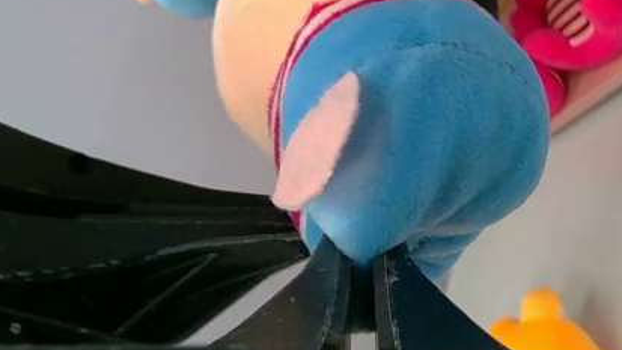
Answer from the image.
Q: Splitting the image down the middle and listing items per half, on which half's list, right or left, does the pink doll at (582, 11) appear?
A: Right.
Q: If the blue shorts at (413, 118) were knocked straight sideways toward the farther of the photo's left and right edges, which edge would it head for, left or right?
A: Left.
